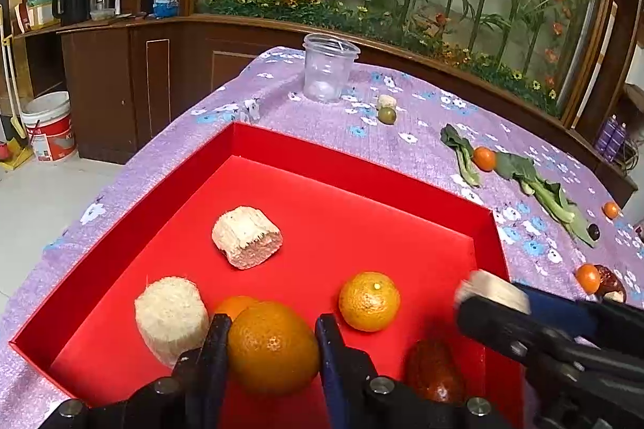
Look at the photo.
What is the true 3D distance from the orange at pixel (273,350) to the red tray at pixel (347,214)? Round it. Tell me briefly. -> About 6 in apart.
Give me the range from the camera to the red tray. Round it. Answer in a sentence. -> The depth is 10 in.
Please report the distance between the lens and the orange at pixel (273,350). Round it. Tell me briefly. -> 4 in, roughly.
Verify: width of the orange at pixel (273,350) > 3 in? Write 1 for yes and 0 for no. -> 0
